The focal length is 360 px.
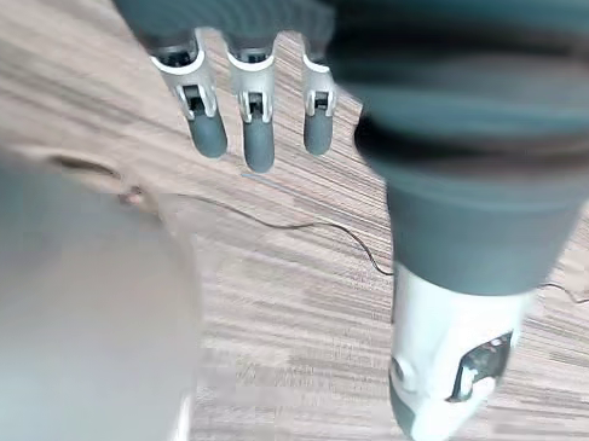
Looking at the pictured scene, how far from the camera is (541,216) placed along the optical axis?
69mm

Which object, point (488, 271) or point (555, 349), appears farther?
point (555, 349)

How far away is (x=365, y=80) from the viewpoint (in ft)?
0.198

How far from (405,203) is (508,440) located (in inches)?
47.78

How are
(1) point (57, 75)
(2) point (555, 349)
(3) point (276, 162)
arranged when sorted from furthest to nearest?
(2) point (555, 349)
(3) point (276, 162)
(1) point (57, 75)

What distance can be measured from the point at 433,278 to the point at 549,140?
0.035 meters

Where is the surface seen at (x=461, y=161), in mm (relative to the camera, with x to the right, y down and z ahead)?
(30, -10, 65)

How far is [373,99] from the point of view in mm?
62

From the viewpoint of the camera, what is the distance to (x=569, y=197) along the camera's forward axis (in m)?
0.065

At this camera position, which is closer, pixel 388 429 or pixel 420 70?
pixel 420 70

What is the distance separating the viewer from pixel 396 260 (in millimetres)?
91

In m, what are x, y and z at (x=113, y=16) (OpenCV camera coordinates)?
(-0.272, -0.305, 0.577)

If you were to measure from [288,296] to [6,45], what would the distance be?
56.1 centimetres

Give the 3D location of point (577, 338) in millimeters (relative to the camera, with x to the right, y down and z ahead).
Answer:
(969, 406, 1208)

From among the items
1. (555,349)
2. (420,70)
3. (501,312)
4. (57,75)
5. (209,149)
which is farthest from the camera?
(555,349)

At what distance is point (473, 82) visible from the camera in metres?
0.057

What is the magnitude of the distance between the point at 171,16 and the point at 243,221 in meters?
0.594

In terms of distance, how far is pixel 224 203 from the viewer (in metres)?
0.655

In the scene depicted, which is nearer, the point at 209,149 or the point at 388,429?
the point at 209,149

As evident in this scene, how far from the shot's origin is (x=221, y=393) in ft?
1.996

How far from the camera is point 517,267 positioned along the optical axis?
7.5 centimetres

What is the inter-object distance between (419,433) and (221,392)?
51.9cm

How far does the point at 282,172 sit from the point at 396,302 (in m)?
0.636
